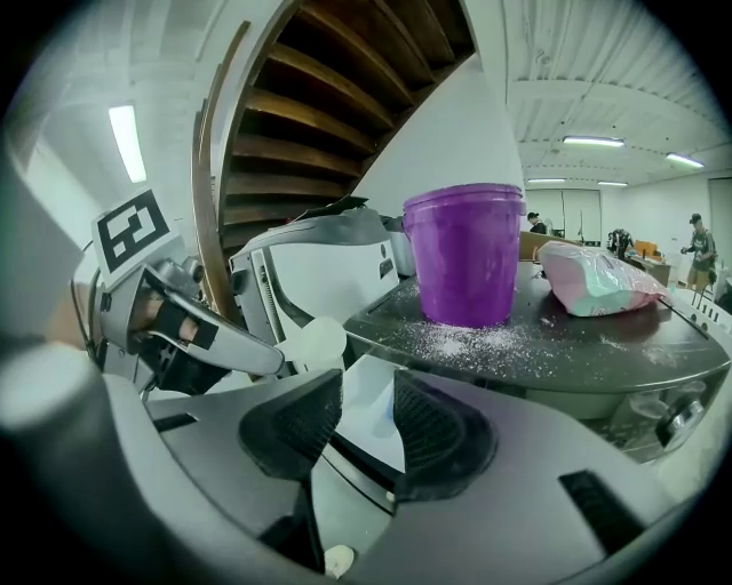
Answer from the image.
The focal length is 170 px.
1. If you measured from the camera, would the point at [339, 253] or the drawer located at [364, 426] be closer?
drawer located at [364, 426]
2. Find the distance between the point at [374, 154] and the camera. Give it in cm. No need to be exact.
144
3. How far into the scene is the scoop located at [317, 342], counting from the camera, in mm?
169
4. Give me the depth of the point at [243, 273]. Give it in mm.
590
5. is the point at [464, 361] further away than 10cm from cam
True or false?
true
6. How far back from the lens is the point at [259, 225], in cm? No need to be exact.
143
